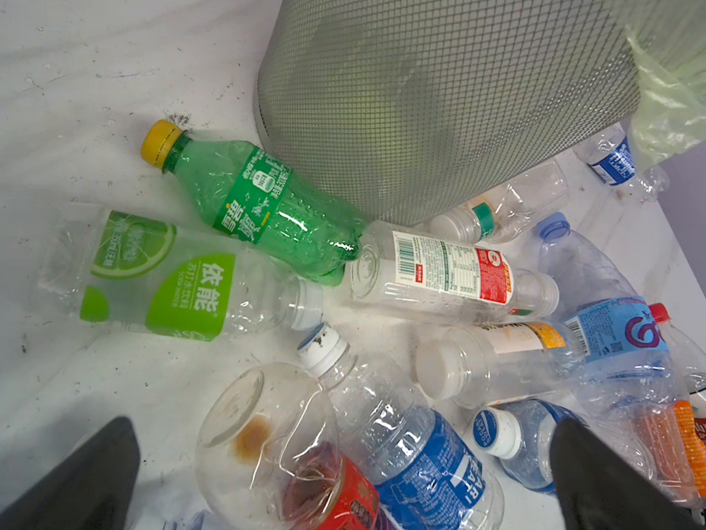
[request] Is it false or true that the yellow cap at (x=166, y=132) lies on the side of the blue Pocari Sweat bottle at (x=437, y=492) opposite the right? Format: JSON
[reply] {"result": "true"}
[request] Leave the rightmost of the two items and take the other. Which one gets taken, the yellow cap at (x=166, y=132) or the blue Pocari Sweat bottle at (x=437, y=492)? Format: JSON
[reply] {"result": "the yellow cap"}
